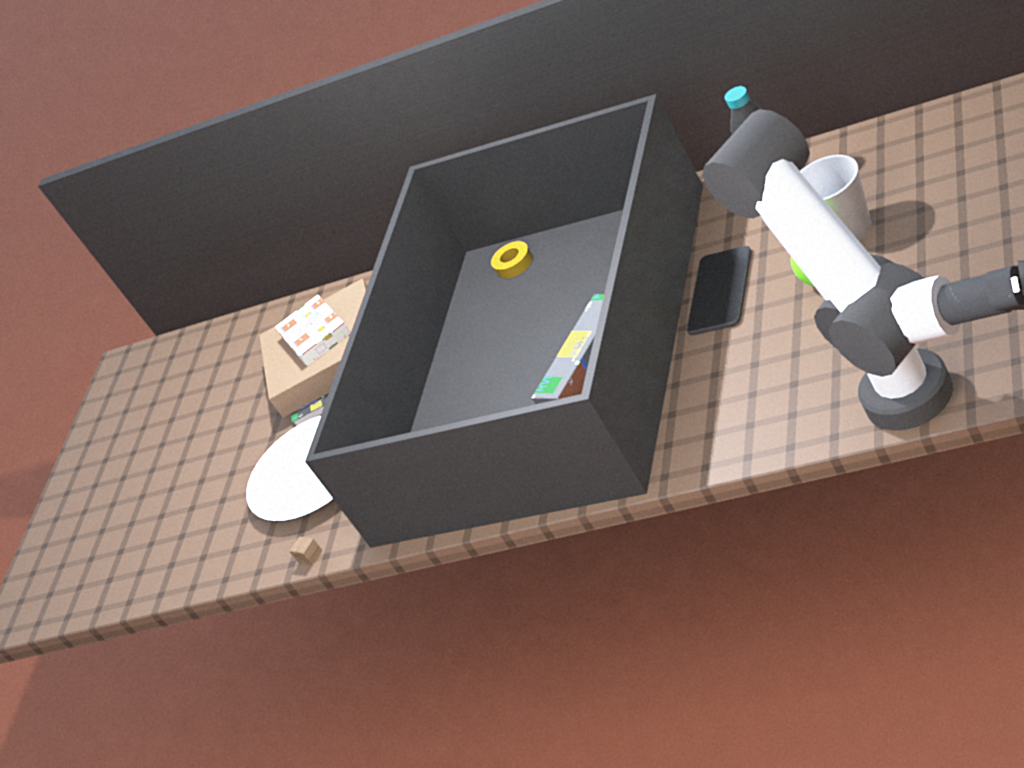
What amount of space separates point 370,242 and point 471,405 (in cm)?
62.8

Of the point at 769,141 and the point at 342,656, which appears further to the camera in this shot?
the point at 342,656

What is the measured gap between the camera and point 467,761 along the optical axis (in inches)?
116.98

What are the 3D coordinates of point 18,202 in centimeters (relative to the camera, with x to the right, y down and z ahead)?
(-139.3, -51.2, 532.1)

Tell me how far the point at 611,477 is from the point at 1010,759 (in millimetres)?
706

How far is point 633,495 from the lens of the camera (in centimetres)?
230.2

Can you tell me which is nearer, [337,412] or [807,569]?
[337,412]

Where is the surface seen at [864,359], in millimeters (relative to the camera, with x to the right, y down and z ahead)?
(364, -25, 1946)

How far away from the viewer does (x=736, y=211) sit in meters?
2.058

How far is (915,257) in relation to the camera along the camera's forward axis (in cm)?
237.9

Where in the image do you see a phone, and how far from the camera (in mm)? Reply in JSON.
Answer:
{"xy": [719, 290], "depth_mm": 2504}

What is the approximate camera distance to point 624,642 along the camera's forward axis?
299.8 centimetres

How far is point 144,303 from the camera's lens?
3300 millimetres

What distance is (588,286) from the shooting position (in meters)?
2.659

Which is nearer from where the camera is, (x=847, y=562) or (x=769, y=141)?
(x=769, y=141)

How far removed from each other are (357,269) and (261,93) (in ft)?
6.727

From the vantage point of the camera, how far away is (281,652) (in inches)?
132.83

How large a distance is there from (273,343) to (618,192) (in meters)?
0.567
